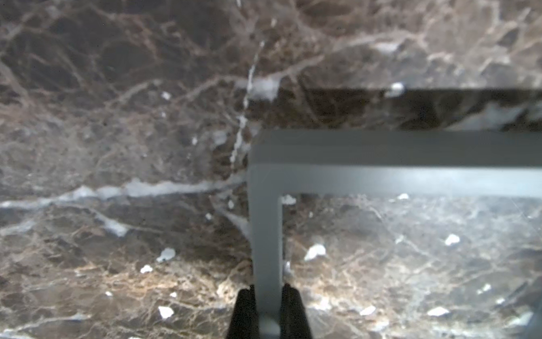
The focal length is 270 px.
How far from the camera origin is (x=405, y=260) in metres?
0.10

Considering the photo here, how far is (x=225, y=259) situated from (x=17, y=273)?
0.09 meters

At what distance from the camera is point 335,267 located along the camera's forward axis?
0.10 metres

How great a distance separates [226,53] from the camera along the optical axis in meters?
0.07

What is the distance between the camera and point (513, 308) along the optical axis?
0.339 feet

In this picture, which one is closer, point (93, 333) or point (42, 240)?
point (42, 240)

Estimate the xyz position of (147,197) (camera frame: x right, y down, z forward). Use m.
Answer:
(-0.041, 0.008, 0.092)

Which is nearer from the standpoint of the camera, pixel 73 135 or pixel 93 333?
pixel 73 135

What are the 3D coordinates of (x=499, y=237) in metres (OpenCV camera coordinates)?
(0.074, 0.020, 0.089)

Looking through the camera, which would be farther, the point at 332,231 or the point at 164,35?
the point at 332,231

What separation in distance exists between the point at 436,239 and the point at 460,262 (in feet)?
0.04

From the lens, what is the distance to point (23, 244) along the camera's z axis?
107 millimetres

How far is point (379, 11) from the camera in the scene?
62 millimetres

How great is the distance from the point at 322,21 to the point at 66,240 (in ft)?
0.37

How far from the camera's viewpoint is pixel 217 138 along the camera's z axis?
81 mm

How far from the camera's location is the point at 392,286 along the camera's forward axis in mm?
103

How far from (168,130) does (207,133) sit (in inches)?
0.46

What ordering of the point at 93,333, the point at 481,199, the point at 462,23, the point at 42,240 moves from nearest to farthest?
the point at 462,23, the point at 481,199, the point at 42,240, the point at 93,333

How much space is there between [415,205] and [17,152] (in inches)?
5.01

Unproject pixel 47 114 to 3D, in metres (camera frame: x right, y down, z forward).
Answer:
(-0.066, -0.015, 0.081)

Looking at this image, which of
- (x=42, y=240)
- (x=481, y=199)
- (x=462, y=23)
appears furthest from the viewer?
(x=42, y=240)

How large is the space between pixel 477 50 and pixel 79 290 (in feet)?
0.52

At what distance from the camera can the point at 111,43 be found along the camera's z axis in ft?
0.23
